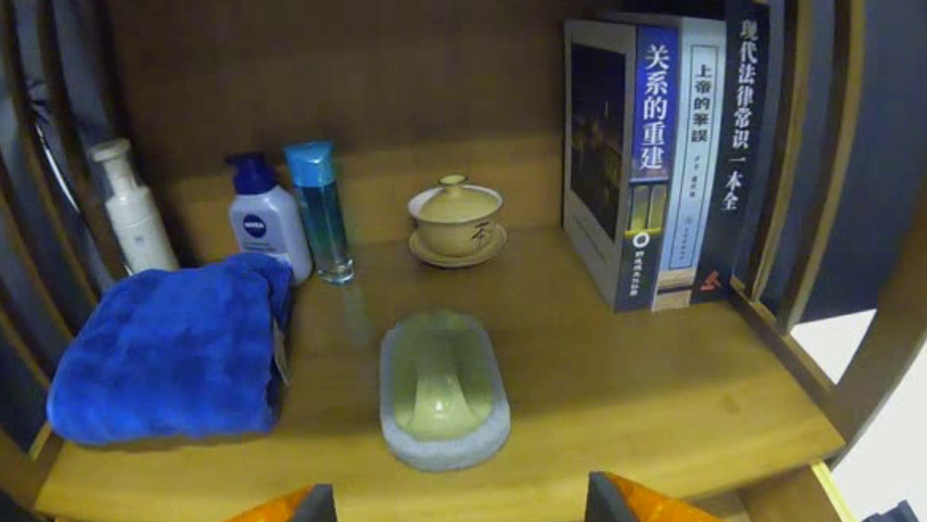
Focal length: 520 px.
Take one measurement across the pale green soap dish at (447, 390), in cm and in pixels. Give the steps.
Actual size ≈ 6.9 cm
Opposite edges: (380, 397), (504, 383)
Size in pixels = √((504 − 380)² + (397 − 383)²) = 125 px
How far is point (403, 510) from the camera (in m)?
0.245
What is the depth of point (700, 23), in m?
0.253
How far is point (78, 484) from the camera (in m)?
0.245
